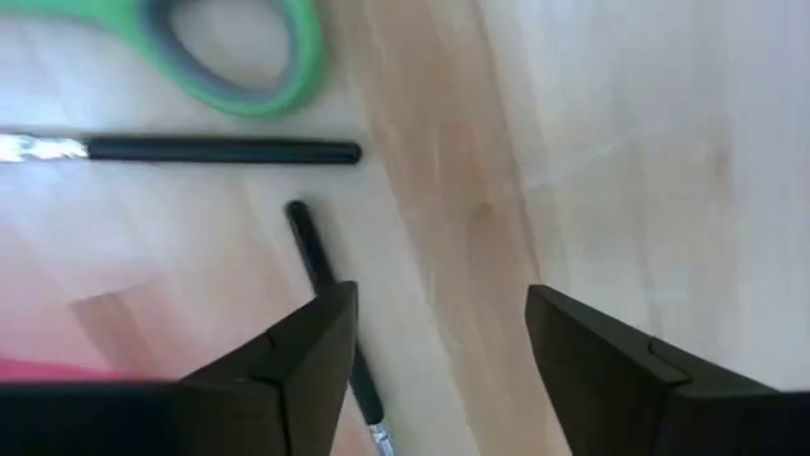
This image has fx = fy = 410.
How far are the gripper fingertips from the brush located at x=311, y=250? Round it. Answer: 5 cm.
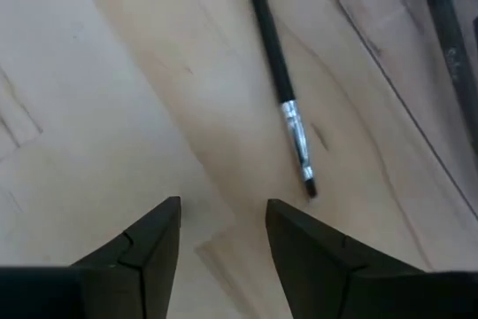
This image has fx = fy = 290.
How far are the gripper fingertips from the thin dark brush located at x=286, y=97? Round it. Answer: 5 cm.
